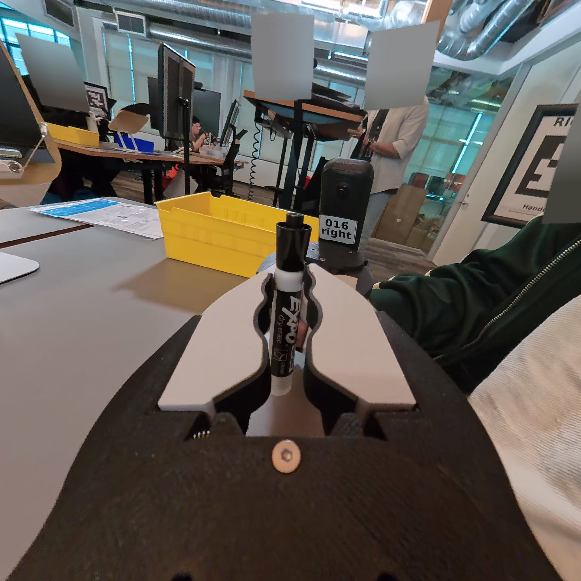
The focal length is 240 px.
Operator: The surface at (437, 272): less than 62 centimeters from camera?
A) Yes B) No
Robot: A)
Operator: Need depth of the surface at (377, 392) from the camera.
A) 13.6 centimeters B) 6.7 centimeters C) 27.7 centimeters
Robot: B)
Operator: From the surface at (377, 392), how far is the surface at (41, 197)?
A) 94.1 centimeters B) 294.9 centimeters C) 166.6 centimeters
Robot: B)
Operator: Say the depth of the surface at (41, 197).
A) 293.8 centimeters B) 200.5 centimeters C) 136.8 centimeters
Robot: B)
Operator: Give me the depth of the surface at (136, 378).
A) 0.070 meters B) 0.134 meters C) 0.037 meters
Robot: A)
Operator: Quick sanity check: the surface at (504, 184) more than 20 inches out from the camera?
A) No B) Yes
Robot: B)
